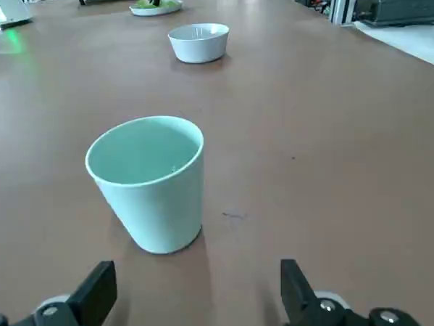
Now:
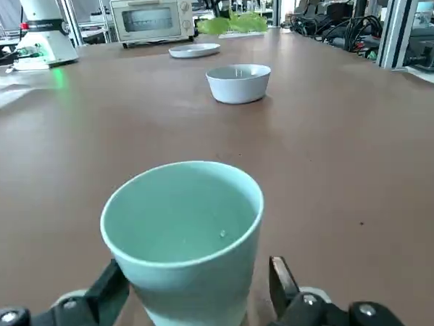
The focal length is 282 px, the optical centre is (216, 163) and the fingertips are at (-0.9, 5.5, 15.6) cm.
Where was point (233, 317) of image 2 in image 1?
[191, 225]
